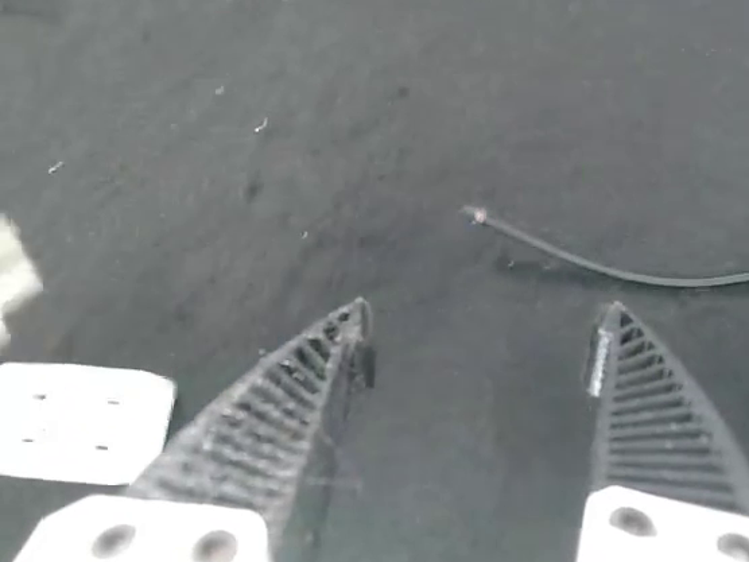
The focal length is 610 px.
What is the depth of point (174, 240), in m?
0.208
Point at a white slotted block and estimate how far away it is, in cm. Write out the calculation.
Location: (81, 422)
Edge pixels: (79, 483), (89, 365)
Apparent size = √((89 - 79)² + (483 - 365)²) = 118 px
Physical size ≈ 3.3 cm
Distance from the camera = focal length · physical size / apparent size = 610 · 3.3 / 118 = 17.1 cm
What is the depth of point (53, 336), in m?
0.198
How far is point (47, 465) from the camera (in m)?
0.168
